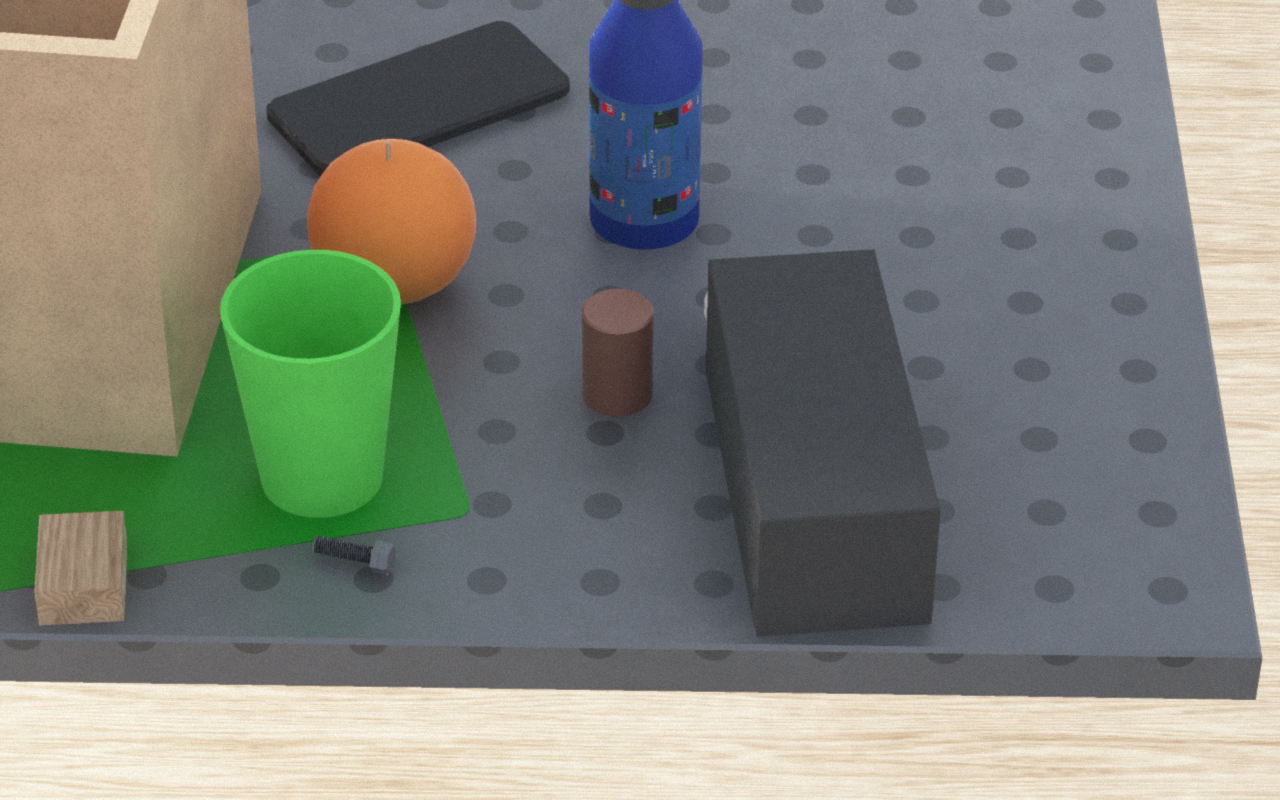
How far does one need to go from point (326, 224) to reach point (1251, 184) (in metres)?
1.748

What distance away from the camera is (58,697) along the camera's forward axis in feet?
9.228

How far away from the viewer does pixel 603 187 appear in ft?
5.818

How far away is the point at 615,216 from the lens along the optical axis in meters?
1.779

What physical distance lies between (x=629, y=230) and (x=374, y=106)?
16.6 cm

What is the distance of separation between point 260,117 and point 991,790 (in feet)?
3.540

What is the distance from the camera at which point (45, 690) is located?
281.8cm

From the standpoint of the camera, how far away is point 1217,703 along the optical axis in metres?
2.815

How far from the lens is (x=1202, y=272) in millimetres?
3217

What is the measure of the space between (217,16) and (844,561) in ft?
1.284

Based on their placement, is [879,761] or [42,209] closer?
[42,209]

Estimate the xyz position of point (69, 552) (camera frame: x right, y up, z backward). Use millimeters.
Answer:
(-247, -66, -1591)

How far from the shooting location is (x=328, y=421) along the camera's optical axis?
5.227 ft

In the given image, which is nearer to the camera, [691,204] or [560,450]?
[560,450]

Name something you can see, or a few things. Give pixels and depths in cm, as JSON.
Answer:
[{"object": "block", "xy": [81, 568], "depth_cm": 158.4}, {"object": "box", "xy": [820, 444], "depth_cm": 157.5}]

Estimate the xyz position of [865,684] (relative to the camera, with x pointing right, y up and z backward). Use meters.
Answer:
(0.098, -0.123, -1.592)

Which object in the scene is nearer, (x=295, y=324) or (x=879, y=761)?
(x=295, y=324)

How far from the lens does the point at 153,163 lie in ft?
5.161
